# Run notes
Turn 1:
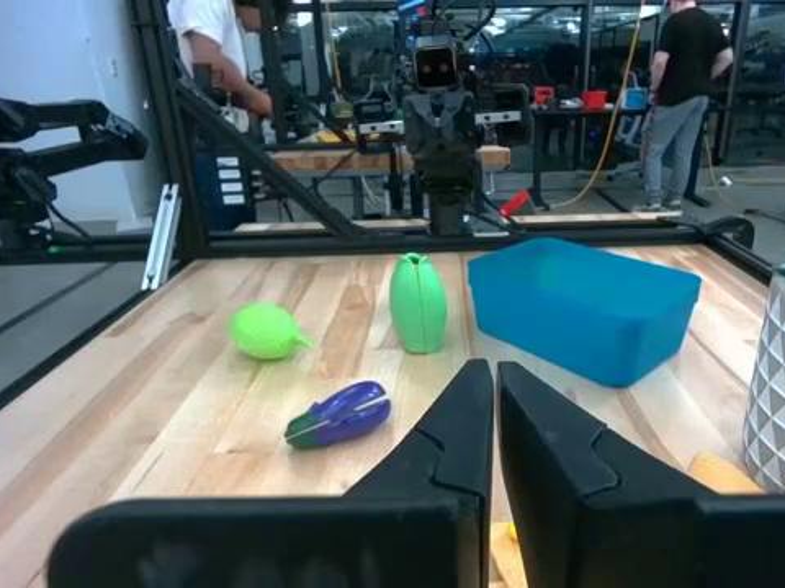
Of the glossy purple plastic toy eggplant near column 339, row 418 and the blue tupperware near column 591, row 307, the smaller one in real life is the glossy purple plastic toy eggplant.
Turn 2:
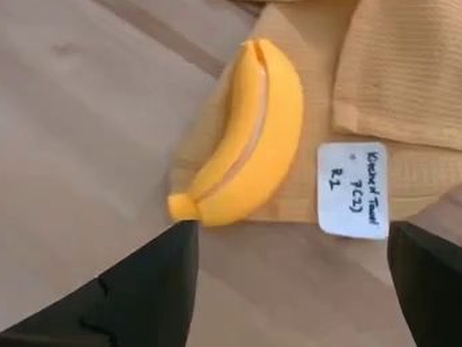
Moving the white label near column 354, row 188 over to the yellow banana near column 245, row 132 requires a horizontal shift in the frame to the left.
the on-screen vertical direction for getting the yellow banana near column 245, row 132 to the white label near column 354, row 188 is down
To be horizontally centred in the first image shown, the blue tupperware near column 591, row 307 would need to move left.
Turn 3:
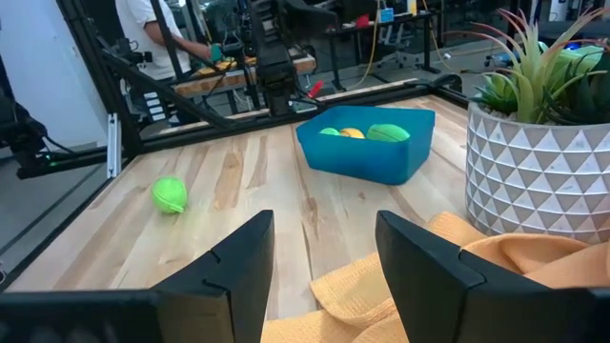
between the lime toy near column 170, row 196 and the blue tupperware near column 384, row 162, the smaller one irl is the lime toy.
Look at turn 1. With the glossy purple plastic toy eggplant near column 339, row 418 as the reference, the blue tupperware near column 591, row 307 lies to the right in the picture.
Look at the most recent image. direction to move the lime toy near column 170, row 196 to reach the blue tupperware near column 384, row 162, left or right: right
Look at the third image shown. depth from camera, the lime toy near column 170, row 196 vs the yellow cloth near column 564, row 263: farther
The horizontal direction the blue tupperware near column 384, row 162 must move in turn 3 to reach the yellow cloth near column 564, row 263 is right.
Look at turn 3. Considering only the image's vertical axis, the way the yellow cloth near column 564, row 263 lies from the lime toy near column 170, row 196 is down.
